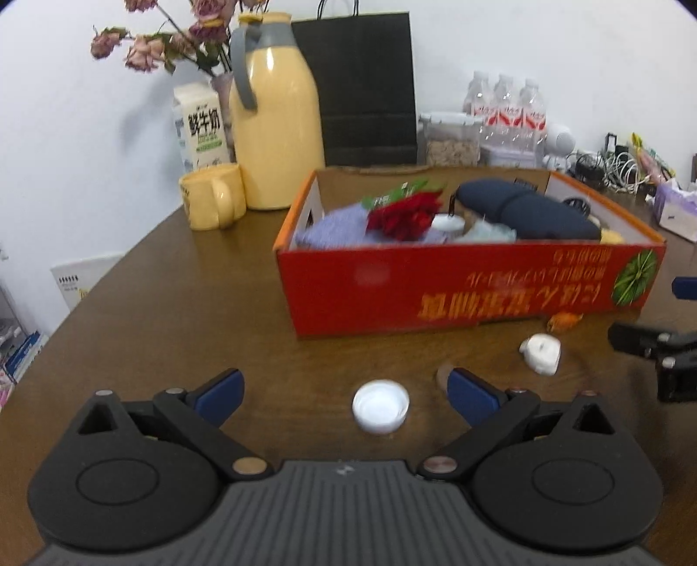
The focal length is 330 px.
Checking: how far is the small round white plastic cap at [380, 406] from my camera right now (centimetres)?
15.8
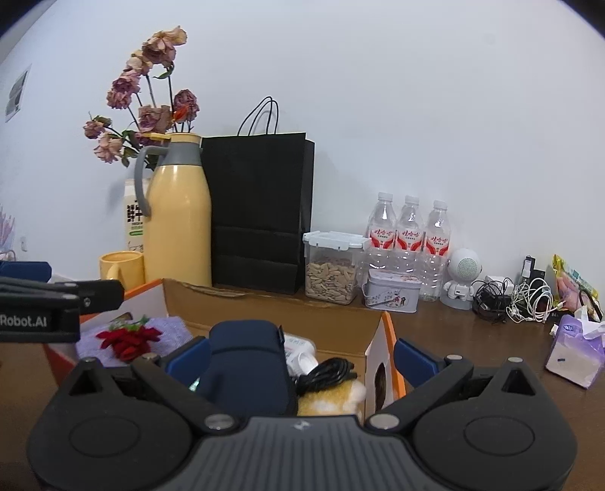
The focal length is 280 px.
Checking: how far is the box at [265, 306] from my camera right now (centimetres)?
36.5
